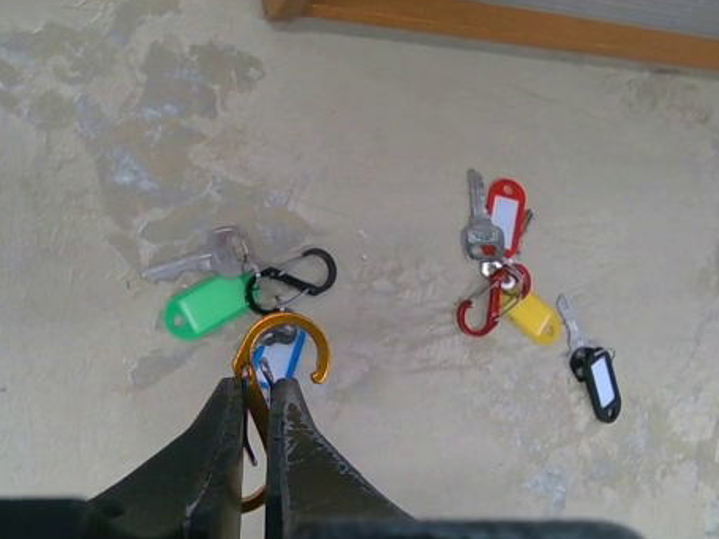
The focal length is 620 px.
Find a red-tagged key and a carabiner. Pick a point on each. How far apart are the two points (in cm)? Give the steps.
Red-tagged key: pixel (506, 196), depth ≈ 35.6 cm
Carabiner: pixel (278, 274), depth ≈ 30.0 cm
Difference in the image plane ≈ 13.8 cm
Depth difference = 35.6 - 30.0 = 5.6 cm
Total distance = sqrt(difference in the image plane^2 + depth difference^2) = sqrt(13.8^2 + 5.6^2) = 14.9 cm
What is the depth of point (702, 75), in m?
0.432
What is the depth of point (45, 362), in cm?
26.5
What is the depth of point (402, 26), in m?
0.323
